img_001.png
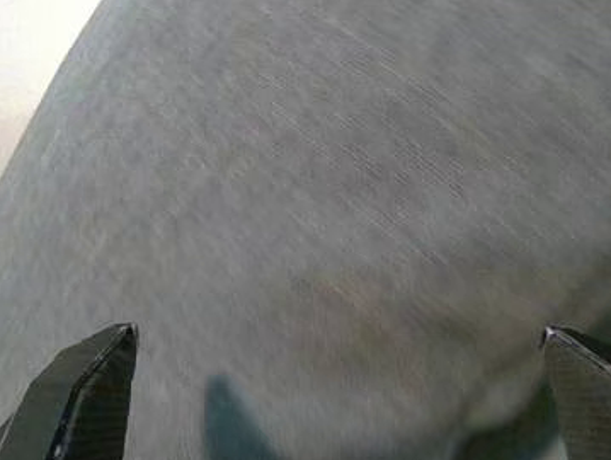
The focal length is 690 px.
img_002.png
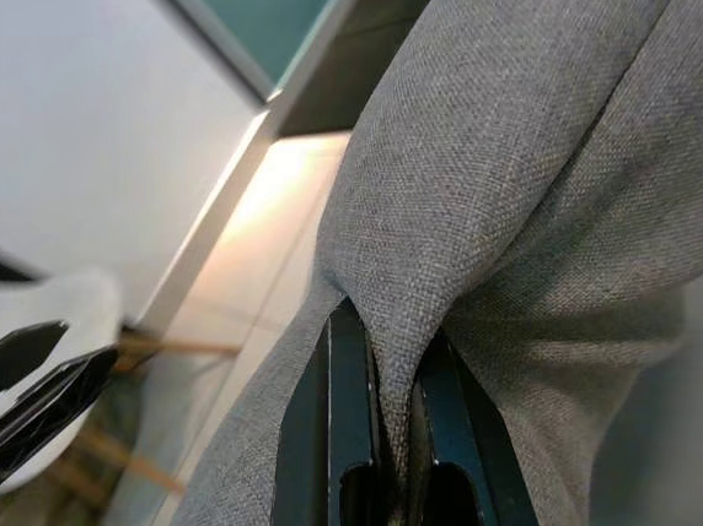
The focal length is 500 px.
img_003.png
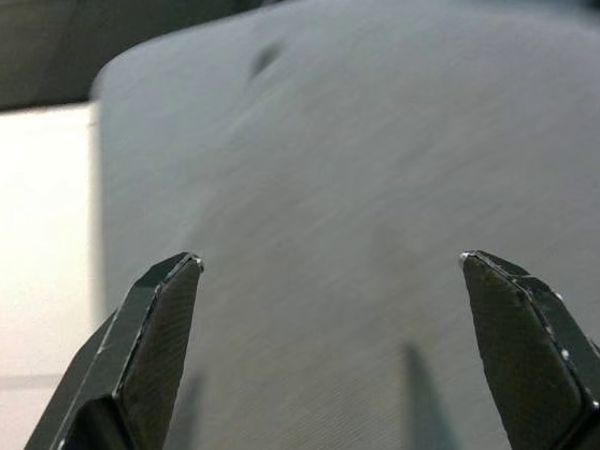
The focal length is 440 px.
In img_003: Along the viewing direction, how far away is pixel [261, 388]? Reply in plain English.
Looks like 6.5 inches.
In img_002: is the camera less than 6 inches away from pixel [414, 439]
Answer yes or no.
yes
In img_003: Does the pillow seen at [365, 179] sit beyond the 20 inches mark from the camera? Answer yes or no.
no
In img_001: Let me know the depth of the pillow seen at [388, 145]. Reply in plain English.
5.0 inches.
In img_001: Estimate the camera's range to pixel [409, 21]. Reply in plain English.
5.0 inches.
